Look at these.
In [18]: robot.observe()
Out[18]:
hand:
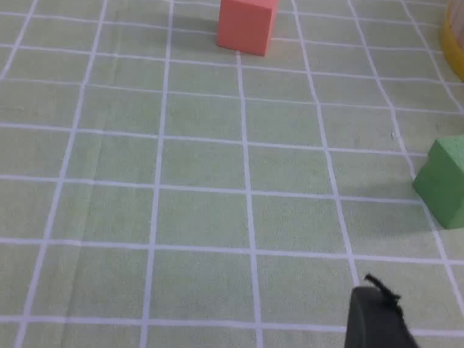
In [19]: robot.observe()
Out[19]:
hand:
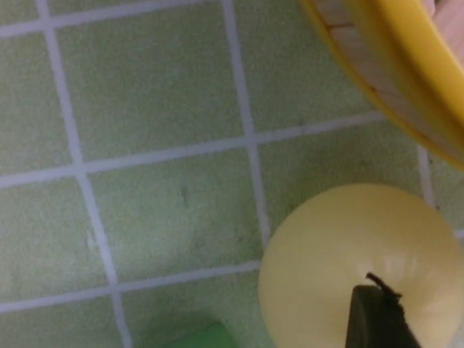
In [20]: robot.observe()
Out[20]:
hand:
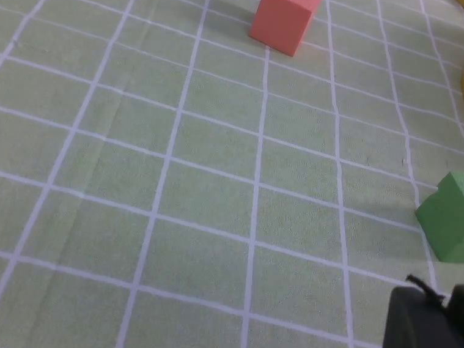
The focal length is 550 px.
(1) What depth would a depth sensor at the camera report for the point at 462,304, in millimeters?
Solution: 108
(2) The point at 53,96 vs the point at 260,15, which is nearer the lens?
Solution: point at 53,96
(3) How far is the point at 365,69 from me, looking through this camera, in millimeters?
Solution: 406
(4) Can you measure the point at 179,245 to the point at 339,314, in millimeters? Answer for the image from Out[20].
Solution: 77
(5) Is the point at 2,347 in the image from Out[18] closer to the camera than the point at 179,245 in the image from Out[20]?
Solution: yes
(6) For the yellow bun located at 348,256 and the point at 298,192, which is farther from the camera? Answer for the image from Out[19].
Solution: point at 298,192
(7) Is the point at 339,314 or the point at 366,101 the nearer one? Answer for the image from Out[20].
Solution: point at 339,314
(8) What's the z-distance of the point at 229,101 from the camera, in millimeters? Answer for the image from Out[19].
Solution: 151
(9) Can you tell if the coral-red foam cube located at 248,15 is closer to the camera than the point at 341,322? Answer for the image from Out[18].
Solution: no
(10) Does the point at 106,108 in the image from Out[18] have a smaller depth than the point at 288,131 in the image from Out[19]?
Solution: no
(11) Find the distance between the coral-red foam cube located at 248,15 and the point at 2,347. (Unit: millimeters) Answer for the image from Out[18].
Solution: 252
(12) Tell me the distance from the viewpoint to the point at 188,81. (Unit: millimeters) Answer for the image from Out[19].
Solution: 150
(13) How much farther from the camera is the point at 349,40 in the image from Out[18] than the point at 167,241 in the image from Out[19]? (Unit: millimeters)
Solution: 258
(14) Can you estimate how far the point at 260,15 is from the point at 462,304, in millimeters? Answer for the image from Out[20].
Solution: 298
